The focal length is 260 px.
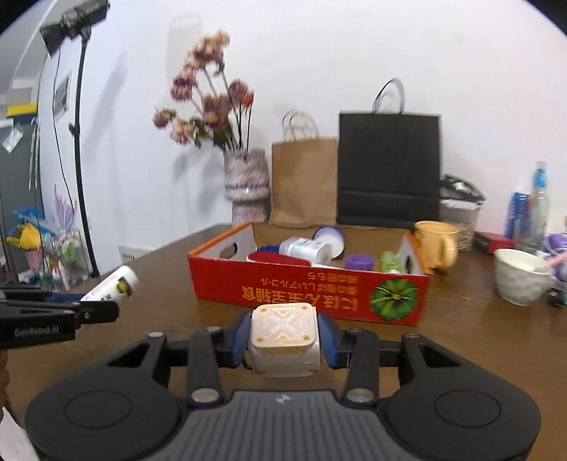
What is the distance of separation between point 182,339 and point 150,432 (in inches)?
11.01

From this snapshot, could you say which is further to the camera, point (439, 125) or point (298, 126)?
point (298, 126)

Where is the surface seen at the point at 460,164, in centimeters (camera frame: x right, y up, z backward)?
(47.3, 24.4, -56.2)

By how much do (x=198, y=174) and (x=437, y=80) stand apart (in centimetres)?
84.8

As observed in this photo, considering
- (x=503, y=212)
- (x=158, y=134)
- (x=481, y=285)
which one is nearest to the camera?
(x=481, y=285)

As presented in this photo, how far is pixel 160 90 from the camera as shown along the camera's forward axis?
0.846m

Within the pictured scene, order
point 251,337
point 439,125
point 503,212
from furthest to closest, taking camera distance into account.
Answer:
point 503,212, point 439,125, point 251,337

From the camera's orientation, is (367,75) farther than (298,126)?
No

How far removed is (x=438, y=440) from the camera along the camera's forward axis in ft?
0.119

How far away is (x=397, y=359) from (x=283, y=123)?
77.0 cm

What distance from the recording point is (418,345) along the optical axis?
0.080m

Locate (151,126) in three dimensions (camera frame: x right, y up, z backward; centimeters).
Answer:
(-57.0, 54.9, -92.2)

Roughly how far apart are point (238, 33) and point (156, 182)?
685 mm

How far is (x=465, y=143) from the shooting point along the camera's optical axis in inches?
21.06

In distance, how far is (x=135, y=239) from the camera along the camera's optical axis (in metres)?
1.184

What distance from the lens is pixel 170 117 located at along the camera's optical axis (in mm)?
698

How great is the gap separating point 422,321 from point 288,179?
53.8 cm

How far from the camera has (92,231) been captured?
1.372 meters

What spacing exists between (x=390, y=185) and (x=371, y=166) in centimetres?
6.3

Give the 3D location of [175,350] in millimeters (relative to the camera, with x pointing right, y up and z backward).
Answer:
(-40, -34, -86)

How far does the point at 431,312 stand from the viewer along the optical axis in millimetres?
320

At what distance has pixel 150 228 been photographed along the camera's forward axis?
1.107 m

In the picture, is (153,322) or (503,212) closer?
(153,322)
